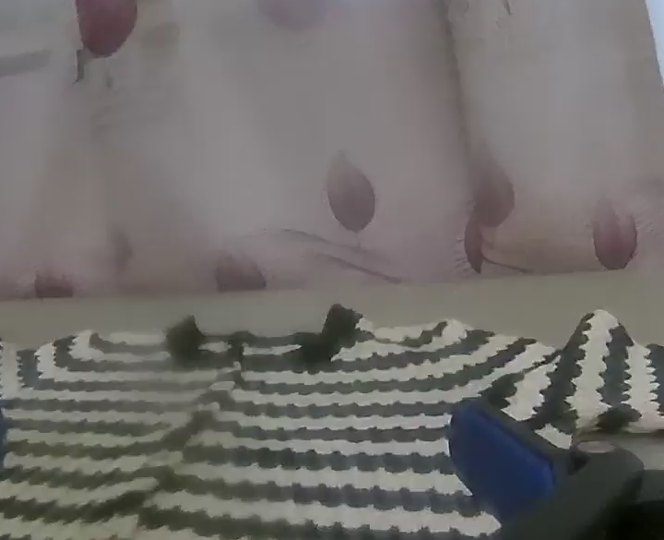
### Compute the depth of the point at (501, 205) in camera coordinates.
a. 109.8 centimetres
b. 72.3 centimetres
b

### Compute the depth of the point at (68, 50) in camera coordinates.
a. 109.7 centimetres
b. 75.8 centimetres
b

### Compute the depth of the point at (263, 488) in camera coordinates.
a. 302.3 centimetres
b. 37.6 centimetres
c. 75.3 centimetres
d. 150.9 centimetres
b

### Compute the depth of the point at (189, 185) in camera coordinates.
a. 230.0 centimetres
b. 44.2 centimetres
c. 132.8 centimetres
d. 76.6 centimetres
d

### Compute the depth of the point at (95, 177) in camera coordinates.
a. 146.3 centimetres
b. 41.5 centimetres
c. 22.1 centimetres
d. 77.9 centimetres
d

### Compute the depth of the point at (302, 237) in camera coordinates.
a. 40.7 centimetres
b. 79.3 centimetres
b

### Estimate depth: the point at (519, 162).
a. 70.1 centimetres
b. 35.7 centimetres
a

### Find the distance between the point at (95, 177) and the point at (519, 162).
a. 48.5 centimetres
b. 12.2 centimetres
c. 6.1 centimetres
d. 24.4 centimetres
a

